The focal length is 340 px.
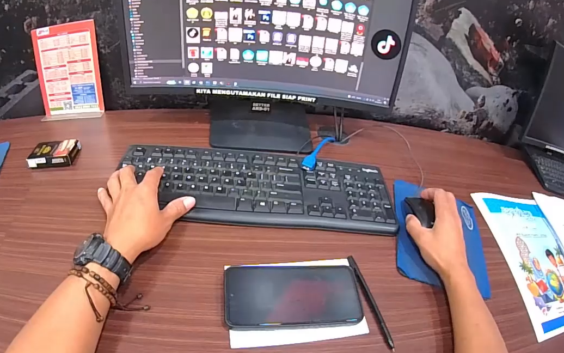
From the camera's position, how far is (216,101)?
708 mm

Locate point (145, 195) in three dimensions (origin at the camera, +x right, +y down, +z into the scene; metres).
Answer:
(-0.163, 0.021, 0.379)

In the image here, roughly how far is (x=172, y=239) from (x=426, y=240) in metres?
0.347

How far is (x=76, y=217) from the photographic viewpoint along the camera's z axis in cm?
41.5

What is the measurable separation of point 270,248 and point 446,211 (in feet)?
0.865

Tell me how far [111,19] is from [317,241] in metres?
0.565

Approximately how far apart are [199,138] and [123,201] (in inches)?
9.84

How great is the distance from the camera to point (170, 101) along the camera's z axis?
2.312 feet

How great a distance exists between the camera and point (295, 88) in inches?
23.29

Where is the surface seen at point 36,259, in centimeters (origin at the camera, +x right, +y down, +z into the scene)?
(-32.1, 10.4, 34.5)

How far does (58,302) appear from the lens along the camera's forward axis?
24.5 cm

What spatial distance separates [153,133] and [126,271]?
345 millimetres

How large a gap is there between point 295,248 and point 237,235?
0.260 feet

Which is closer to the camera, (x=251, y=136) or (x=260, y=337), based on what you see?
(x=260, y=337)

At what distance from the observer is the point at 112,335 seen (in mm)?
295

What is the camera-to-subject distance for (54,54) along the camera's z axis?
56.0 centimetres

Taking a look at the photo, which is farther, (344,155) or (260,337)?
(344,155)

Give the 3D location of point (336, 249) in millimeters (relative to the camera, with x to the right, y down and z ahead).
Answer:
(76, 96, 446)

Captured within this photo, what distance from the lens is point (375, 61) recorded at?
1.875ft

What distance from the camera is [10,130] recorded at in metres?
0.570
